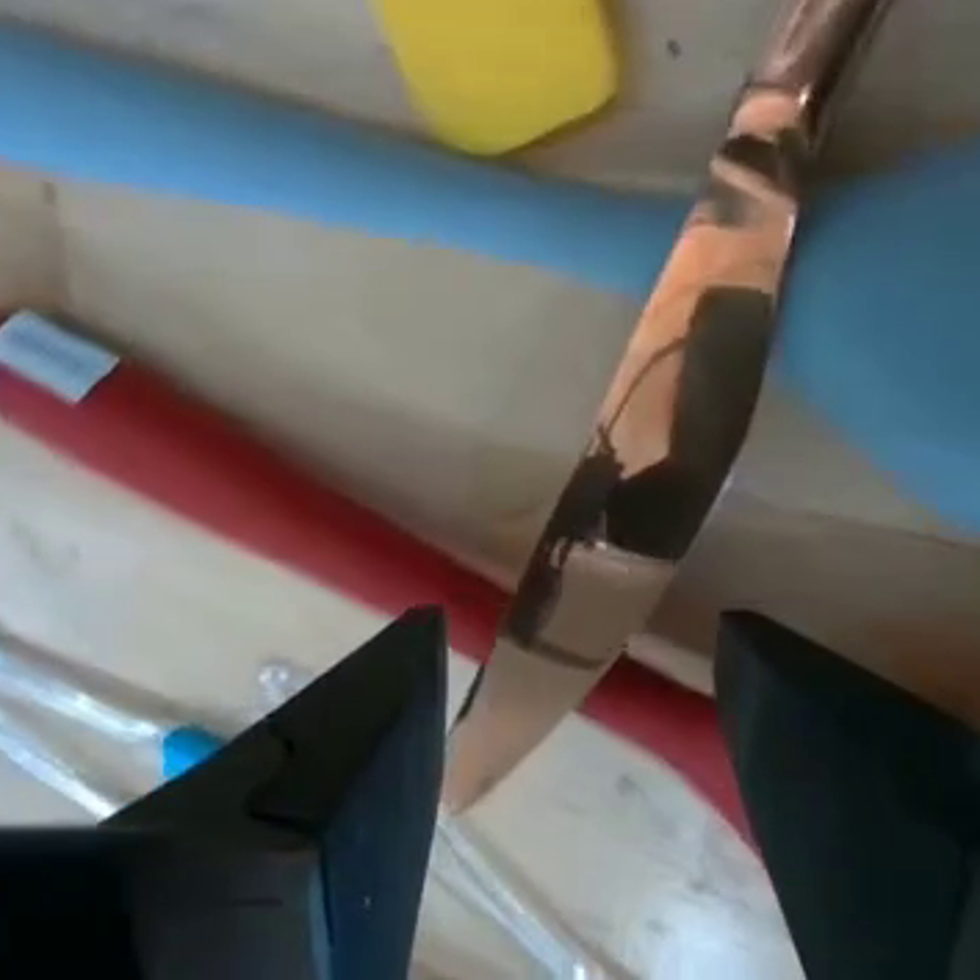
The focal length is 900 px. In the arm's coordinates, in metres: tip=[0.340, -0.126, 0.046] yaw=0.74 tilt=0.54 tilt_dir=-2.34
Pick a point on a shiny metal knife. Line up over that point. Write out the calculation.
Shiny metal knife: pixel (649, 441)
Where the gripper would land: (628, 603)
Error right in the image ≈ 0.002 m
Error up in the image ≈ 0.023 m
Image right, in the arm's axes = (cos(yaw), sin(yaw)) = (cos(0.74), sin(0.74)) = (0.738, 0.674)
Image up, in the arm's axes = (-sin(yaw), cos(yaw)) = (-0.674, 0.738)
Move = error right × image right + error up × image up = 0.002 × (0.738, 0.674) + 0.023 × (-0.674, 0.738) = (-0.014, 0.018) m
Target = tip + move = (0.340, -0.126) + (-0.014, 0.018) = (0.326, -0.108) m
Distance to move = √((-0.014)² + 0.018²) = 0.023 m
Lined up already (within 0.02 m)? 0.023 ≥ 0.02, so no
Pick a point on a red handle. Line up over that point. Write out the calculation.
Red handle: pixel (250, 496)
Where the gripper would land: (628, 603)
Error right in the image ≈ -0.075 m
Error up in the image ≈ -0.002 m
Image right, in the arm's axes = (cos(yaw), sin(yaw)) = (cos(0.74), sin(0.74)) = (0.738, 0.674)
Image up, in the arm's axes = (-sin(yaw), cos(yaw)) = (-0.674, 0.738)
Move = error right × image right + error up × image up = -0.075 × (0.738, 0.674) + (-0.002) × (-0.674, 0.738) = (-0.054, -0.052) m
Target = tip + move = (0.340, -0.126) + (-0.054, -0.052) = (0.286, -0.178) m
Distance to move = √((-0.054)² + (-0.052)²) = 0.075 m
Lined up already (within 0.02 m)? 0.075 ≥ 0.02, so no
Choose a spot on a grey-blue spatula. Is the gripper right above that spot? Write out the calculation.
Grey-blue spatula: pixel (444, 189)
Where the gripper would land: (628, 603)
Error right in the image ≈ -0.038 m
Error up in the image ≈ 0.051 m
Image right, in the arm's axes = (cos(yaw), sin(yaw)) = (cos(0.74), sin(0.74)) = (0.738, 0.674)
Image up, in the arm's axes = (-sin(yaw), cos(yaw)) = (-0.674, 0.738)
Move = error right × image right + error up × image up = -0.038 × (0.738, 0.674) + 0.051 × (-0.674, 0.738) = (-0.062, 0.012) m
Target = tip + move = (0.340, -0.126) + (-0.062, 0.012) = (0.278, -0.114) m
Distance to move = √((-0.062)² + 0.012²) = 0.063 m
Lined up (within 0.02 m)? 0.063 ≥ 0.02, so no
